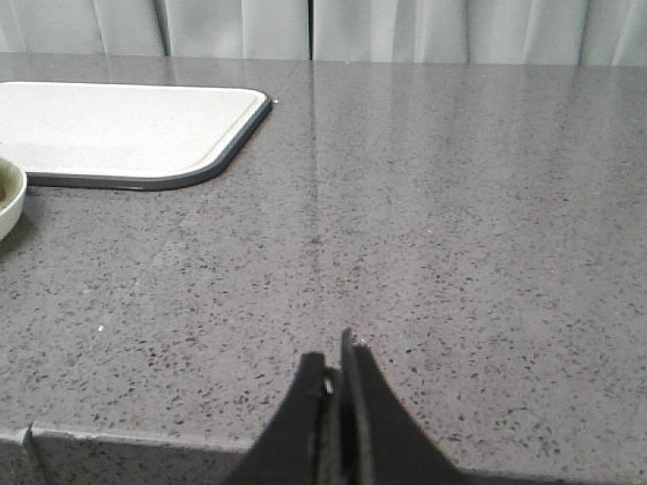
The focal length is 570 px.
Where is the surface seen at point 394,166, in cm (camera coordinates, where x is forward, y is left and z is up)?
(41.8, -5.2, 5.6)

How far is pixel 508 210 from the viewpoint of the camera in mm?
352

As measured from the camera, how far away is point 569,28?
0.683m

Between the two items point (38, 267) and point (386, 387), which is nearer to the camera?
point (386, 387)

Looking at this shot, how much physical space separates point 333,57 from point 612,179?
1.433 ft

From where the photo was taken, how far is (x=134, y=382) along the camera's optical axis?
0.730 feet

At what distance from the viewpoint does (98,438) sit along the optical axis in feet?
0.658

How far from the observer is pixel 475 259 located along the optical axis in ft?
0.990

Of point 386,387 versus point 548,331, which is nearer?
point 386,387

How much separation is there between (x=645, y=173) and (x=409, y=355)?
10.69 inches

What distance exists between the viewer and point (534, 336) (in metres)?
0.245

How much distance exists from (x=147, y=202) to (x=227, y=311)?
0.135m

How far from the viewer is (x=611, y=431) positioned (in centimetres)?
20.0

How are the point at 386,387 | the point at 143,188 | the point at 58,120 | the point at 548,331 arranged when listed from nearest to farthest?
the point at 386,387 < the point at 548,331 < the point at 143,188 < the point at 58,120

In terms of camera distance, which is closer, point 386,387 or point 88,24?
point 386,387

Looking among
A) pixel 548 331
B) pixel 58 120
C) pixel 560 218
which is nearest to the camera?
pixel 548 331

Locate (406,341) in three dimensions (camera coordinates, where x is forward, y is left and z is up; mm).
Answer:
(242, -35, -42)

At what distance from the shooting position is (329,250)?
12.25 inches

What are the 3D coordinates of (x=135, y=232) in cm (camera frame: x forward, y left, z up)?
(32.9, 10.8, 0.6)

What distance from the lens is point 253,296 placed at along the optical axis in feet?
0.895

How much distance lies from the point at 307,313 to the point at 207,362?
0.051 meters

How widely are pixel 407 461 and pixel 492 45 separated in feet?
2.349

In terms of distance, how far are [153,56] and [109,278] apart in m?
0.562
